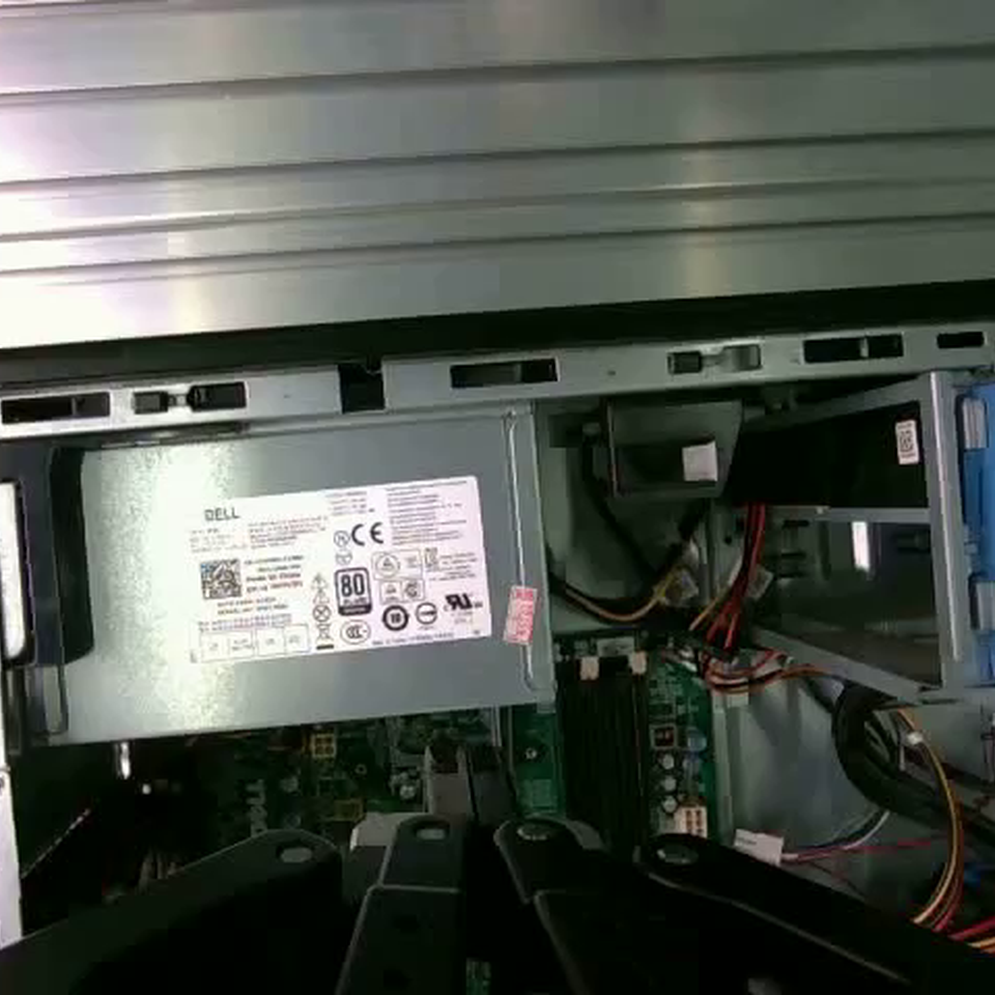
Let me know the length of the white label near 347,569. Roughly is fine. -> Approx. 78 millimetres
Quick one: is the white label near 347,569 under 20 millimetres wide? (yes/no) -> No
Distance of the white label near 347,569 from the lens? Roughly is fine. -> Approx. 216 millimetres
